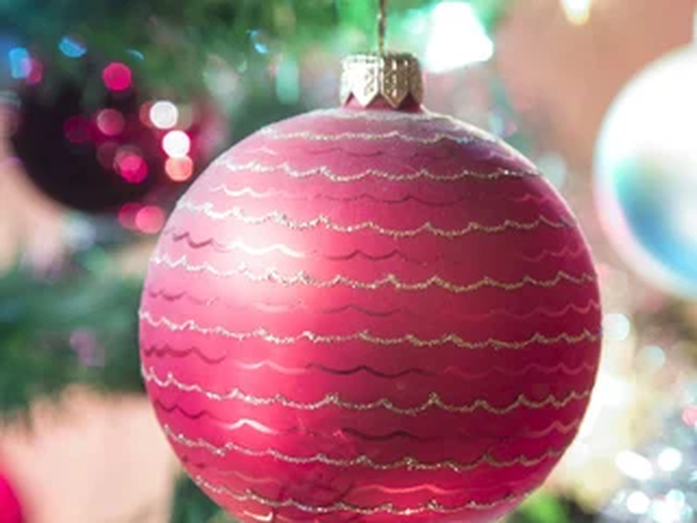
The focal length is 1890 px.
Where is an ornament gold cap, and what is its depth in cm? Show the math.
Location: (382, 79)
Edges: (343, 79), (421, 79)
Span in pixels = 421 - 343 = 78 px
Physical span ≈ 1.4 cm
Depth = focal length · physical span / span in pixels = 1890 · 1.4 / 78 = 33.9 cm
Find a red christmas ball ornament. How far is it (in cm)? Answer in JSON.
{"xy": [369, 325], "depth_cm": 30.4}
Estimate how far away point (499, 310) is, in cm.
30.8
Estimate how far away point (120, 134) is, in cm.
50.5
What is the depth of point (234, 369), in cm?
31.1
